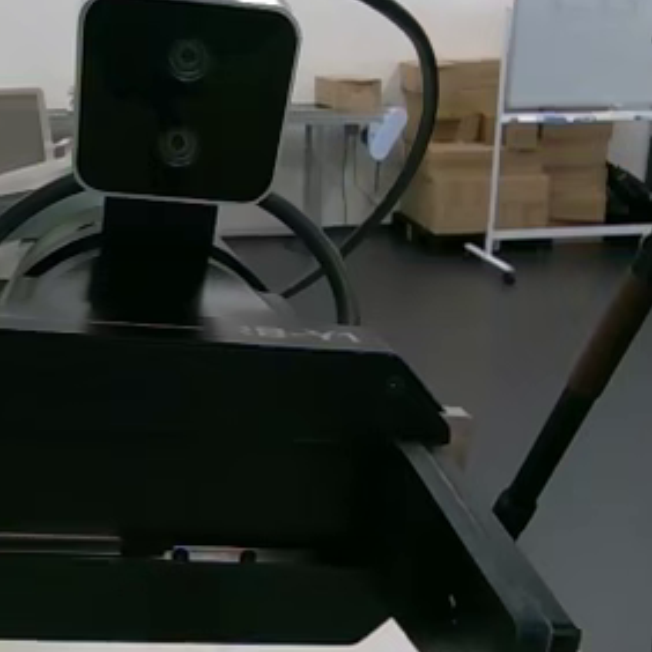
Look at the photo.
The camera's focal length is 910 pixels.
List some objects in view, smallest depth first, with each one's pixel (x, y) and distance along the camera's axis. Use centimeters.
cardboard box: [523, 137], 446.8 cm
cardboard box: [576, 146], 448.7 cm
cardboard box: [465, 89], 449.0 cm
cardboard box: [445, 204], 452.2 cm
cardboard box: [523, 197], 452.6 cm
cardboard box: [338, 93], 454.7 cm
cardboard box: [576, 195], 454.9 cm

